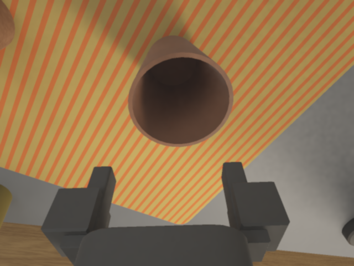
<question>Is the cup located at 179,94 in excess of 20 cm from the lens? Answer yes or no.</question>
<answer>yes</answer>
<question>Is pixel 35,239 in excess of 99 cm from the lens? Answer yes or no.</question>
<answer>no</answer>
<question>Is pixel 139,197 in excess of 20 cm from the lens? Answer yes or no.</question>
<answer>yes</answer>
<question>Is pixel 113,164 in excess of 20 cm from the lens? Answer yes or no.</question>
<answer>yes</answer>
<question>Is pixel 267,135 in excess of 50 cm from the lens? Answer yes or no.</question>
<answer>no</answer>
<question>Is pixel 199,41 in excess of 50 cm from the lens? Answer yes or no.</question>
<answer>no</answer>
